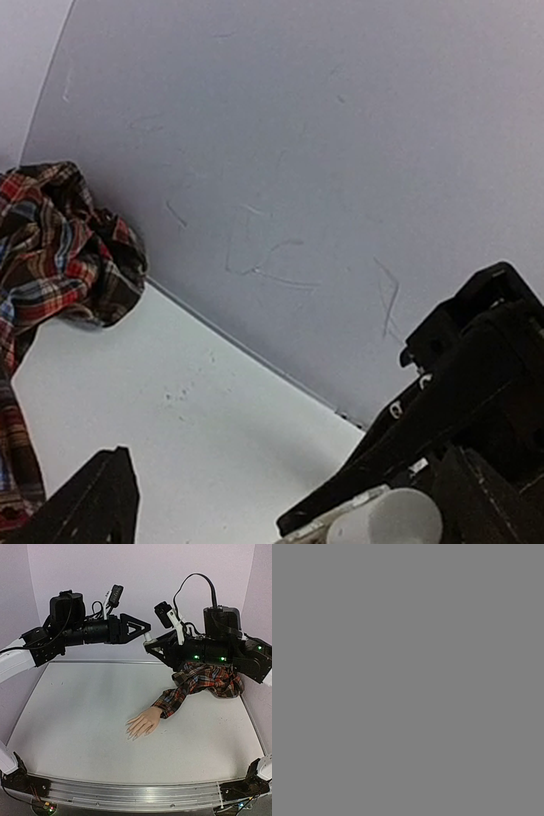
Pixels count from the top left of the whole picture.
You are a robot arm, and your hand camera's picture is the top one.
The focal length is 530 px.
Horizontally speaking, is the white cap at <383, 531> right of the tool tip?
Yes.
